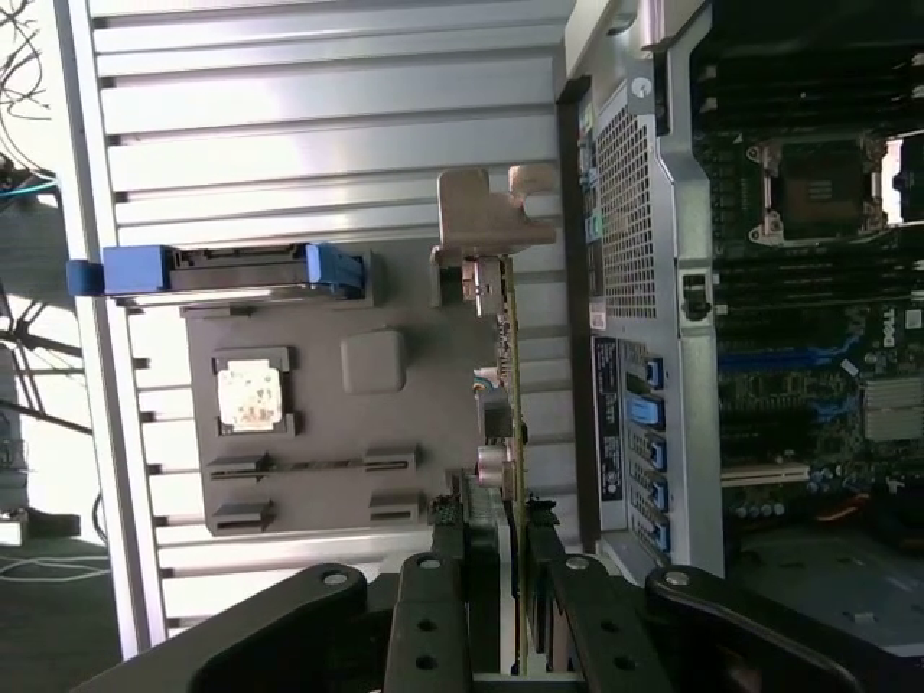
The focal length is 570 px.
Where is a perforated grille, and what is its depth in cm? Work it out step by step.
Pixel: (621, 145)
Endpoints: (621, 111), (630, 316)
Apparent size = sqrt((630 - 621)^2 + (316 - 111)^2) = 205 px
True size: about 10.9 cm
Depth = focal length * true size / apparent size = 570 * 10.9 / 205 = 30.3 cm
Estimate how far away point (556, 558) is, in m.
0.11
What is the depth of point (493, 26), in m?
0.40
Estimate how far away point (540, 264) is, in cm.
41.3
